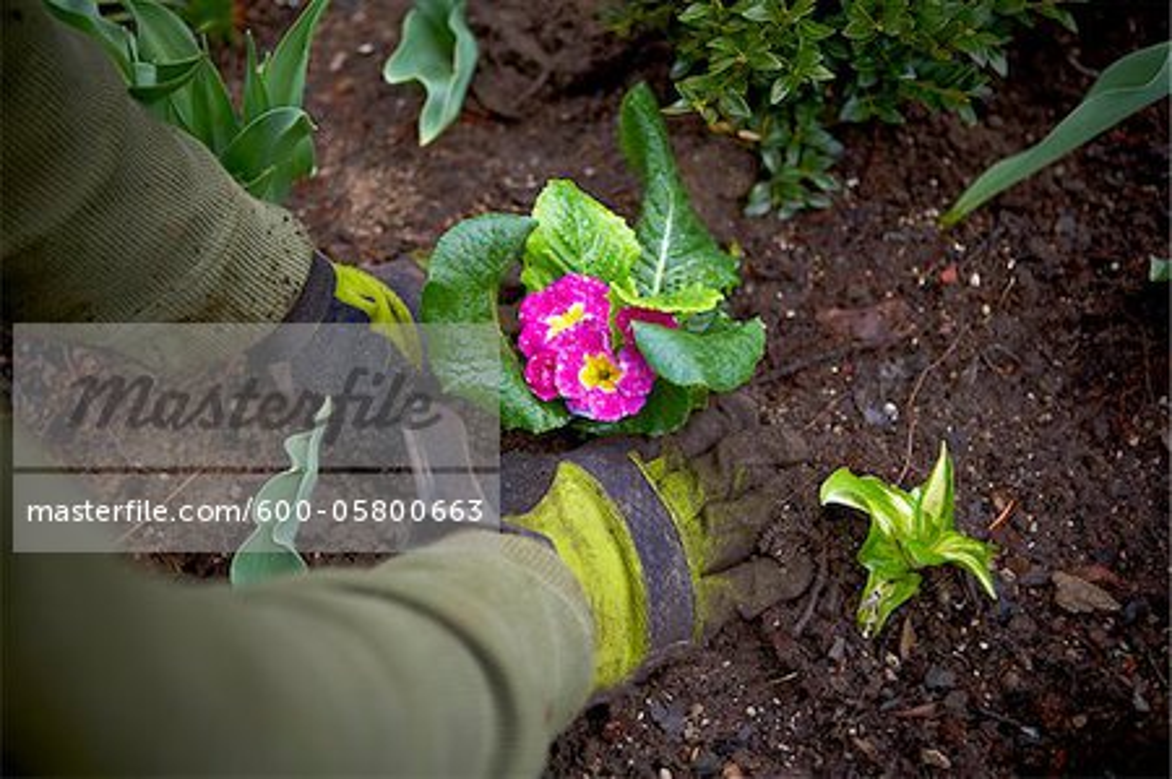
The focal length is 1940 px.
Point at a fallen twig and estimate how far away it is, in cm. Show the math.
Pixel: (912, 402)
Edges: (897, 483), (962, 329)
Size in the image = √((962 - 897)² + (483 - 329)²) = 167 px
True size ≈ 10.6 cm
Depth = focal length × true size / size in the image = 1940 × 10.6 / 167 = 123.1 cm
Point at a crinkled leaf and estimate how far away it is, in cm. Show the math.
Pixel: (668, 212)
Edges: (631, 89), (709, 306)
Size in the image = √((709 - 631)² + (306 - 89)²) = 231 px
True size ≈ 14.1 cm
Depth = focal length × true size / size in the image = 1940 × 14.1 / 231 = 118.4 cm
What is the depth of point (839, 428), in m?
1.217
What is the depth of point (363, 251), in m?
1.310
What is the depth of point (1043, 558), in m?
1.191
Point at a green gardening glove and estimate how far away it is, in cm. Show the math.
Pixel: (665, 530)
Edges: (506, 524), (790, 491)
Size in the image = √((790 - 506)² + (524 - 491)²) = 286 px
True size ≈ 16.6 cm
Depth = focal length × true size / size in the image = 1940 × 16.6 / 286 = 112.6 cm
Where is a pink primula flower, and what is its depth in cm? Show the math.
Pixel: (602, 379)
Edges: (558, 358), (644, 399)
Size in the image = √((644 - 558)² + (399 - 358)²) = 95 px
True size ≈ 5.5 cm
Depth = focal length × true size / size in the image = 1940 × 5.5 / 95 = 112.3 cm
